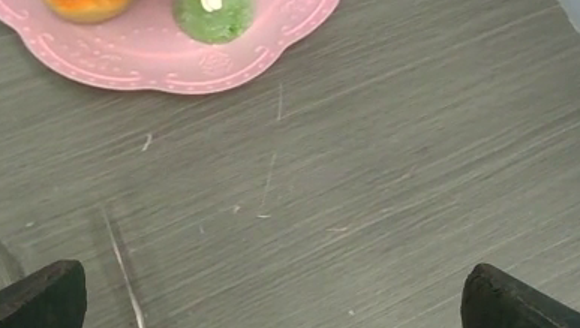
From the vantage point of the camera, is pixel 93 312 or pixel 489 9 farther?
pixel 489 9

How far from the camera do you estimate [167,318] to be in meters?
0.381

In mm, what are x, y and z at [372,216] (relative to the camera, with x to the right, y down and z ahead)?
(53, 34, 421)

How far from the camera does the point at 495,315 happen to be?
125 millimetres

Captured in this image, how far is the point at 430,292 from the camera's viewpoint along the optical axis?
408 mm

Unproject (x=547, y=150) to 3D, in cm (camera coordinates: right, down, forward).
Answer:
(18.1, -0.9, 45.7)

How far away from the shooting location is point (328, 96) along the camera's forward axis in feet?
1.474

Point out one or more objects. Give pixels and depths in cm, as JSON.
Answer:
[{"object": "pink tiered stand", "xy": [147, 57], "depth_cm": 43.3}, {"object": "green cake", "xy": [213, 0], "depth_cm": 42.2}]

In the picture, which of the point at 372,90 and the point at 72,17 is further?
the point at 372,90

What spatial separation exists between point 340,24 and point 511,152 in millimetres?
150

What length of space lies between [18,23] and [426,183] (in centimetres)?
28.7

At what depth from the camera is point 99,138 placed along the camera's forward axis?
0.416 m

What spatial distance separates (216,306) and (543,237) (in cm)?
22.1

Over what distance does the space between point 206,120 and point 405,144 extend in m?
0.135

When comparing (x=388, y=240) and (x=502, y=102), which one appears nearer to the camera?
(x=388, y=240)

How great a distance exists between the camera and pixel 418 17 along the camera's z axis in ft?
1.584

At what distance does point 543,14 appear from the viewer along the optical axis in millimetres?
499

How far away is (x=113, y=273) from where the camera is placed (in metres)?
0.387
